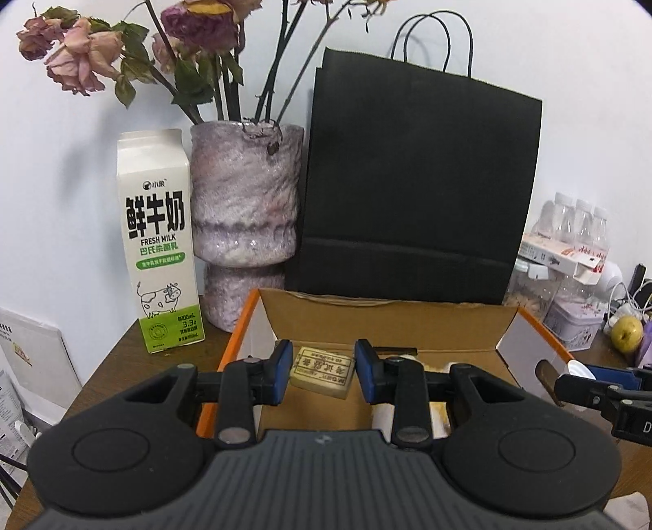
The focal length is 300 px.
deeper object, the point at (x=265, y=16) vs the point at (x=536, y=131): The point at (x=265, y=16).
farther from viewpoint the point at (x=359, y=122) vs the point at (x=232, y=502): The point at (x=359, y=122).
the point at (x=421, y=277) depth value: 32.3 centimeters.
